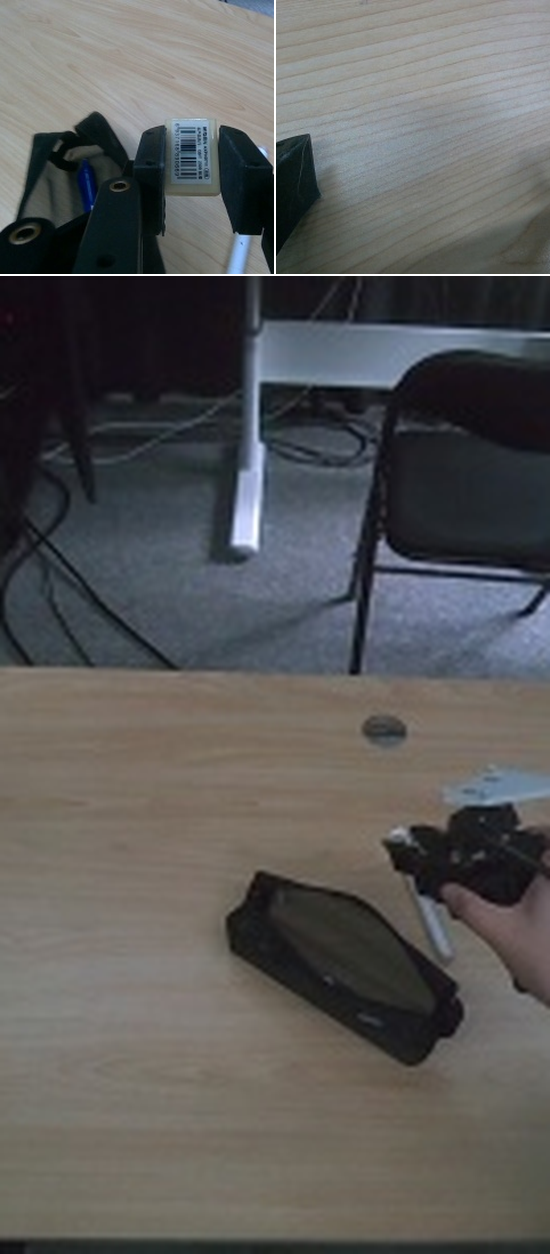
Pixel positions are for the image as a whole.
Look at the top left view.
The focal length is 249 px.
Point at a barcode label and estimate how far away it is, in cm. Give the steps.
Location: (191, 154)
Edge pixels: (171, 151), (209, 151)
Size in the image = 209 - 171 = 38 px
Actual size ≈ 1.6 cm
Depth = focal length × actual size / size in the image = 249 × 1.6 / 38 = 10.5 cm
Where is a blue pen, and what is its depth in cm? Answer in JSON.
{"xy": [87, 184], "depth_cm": 24.0}
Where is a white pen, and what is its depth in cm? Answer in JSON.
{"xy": [239, 254], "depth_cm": 19.8}
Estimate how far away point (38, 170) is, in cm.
18.3
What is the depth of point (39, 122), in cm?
29.8
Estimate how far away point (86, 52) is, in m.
0.363
